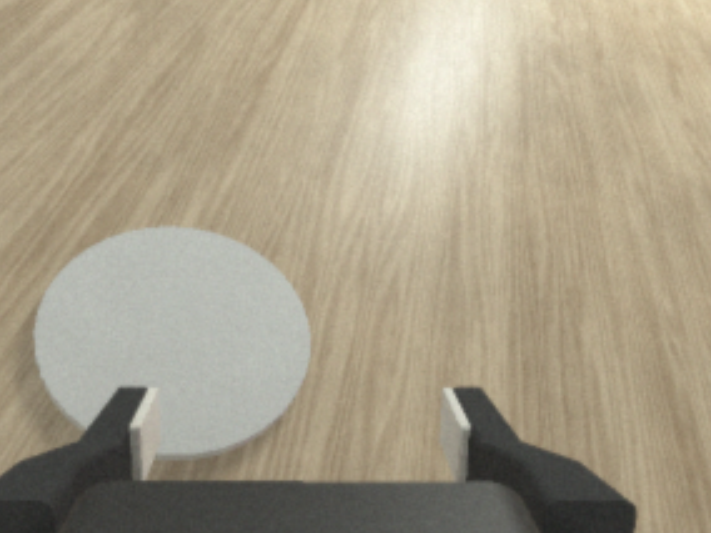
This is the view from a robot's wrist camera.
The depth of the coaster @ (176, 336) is 21.8 centimetres.
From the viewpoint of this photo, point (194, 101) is 31.0 centimetres away.
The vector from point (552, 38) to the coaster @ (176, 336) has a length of 38.2 centimetres.
